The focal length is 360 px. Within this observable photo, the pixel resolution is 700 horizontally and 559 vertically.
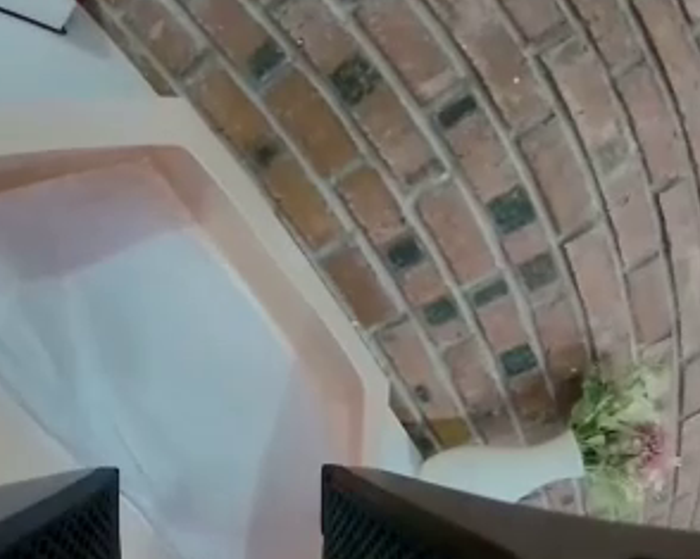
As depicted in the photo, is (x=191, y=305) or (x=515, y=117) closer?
(x=191, y=305)

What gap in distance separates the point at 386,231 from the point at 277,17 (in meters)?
0.26

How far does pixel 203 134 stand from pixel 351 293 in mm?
266

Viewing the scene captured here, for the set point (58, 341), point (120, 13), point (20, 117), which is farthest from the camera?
point (120, 13)

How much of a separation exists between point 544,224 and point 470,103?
15.3cm

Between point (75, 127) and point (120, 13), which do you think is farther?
point (120, 13)

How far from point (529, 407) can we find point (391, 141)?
0.42 metres

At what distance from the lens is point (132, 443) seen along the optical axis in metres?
0.16

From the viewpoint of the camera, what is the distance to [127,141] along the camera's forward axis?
0.18 metres

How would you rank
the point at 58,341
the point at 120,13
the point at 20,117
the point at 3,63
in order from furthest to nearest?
the point at 120,13 → the point at 3,63 → the point at 58,341 → the point at 20,117

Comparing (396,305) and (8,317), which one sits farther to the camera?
(396,305)

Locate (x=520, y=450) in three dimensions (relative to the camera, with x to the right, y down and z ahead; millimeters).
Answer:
(238, 220, 466)

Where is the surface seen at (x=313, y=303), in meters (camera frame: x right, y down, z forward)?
(-0.030, 0.020, 0.303)

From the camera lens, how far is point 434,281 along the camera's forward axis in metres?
0.45

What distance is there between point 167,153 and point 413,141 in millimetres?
249

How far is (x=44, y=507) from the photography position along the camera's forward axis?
44 millimetres

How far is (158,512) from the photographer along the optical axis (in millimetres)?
152

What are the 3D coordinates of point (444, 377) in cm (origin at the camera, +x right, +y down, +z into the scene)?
(13.3, 13.2, 50.9)

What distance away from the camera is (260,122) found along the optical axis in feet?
1.24

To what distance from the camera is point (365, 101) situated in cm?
36.4

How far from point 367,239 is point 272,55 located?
0.23m

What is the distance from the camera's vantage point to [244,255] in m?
0.29

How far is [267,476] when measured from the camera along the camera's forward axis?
9.28 inches
